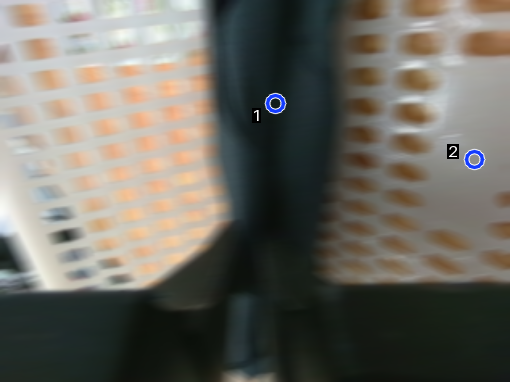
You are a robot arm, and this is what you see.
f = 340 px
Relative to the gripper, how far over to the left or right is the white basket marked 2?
2.4 in to the right, approximately.
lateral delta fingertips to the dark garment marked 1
Close to 0.3 in to the right.
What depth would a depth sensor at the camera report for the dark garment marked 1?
It's about 4.3 in away.
